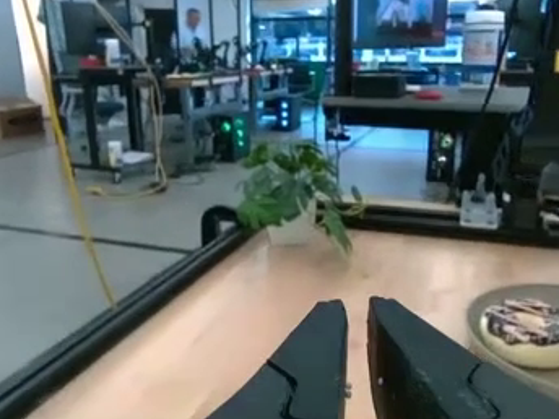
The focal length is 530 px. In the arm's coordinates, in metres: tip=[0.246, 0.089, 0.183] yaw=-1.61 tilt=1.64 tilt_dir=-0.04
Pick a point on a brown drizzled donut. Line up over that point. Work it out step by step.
Brown drizzled donut: pixel (530, 327)
Where the gripper would land: below the picture
Offset right in the picture: about 0.169 m
Offset up in the picture: about 0.280 m
Picture right, in the arm's axes = (cos(yaw), sin(yaw)) = (cos(-1.61), sin(-1.61)) = (-0.039, -0.999)
Picture up, in the arm's axes = (-sin(yaw), cos(yaw)) = (0.999, -0.039)
Move = offset right * picture right + offset up * picture up = 0.169 * (-0.039, -0.999) + 0.280 * (0.999, -0.039) = (0.273, -0.180) m
Target = tip + move = (0.246, 0.089) + (0.273, -0.180) = (0.519, -0.091) m
Distance to move = sqrt(0.273^2 + (-0.180)^2) = 0.327 m
Lined up before the move (within 0.02 m)? 0.327 >= 0.02, so no
